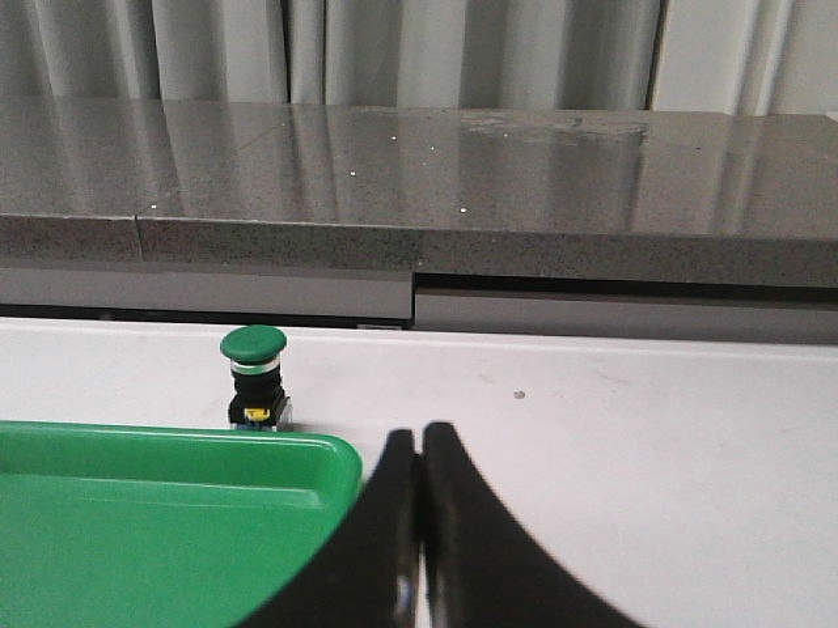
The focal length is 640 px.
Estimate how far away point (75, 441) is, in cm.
38.3
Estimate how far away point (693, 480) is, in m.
0.39
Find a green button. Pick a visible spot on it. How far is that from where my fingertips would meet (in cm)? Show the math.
Where the fingertips would meet: at (431, 475), depth ≈ 11.7 cm
Green button: at (254, 343), depth ≈ 38.1 cm
Ahead = object depth − fingertip depth = 38.1 − 11.7 = 26.4 cm
Right of the fingertips ≈ -9.8 cm
Down from the fingertips ≈ -0.6 cm
Total distance = √(ahead² + right² + down²) = √(26.4² + (-9.8)² + (-0.6)²) = 28.2 cm
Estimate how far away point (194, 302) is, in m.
0.57
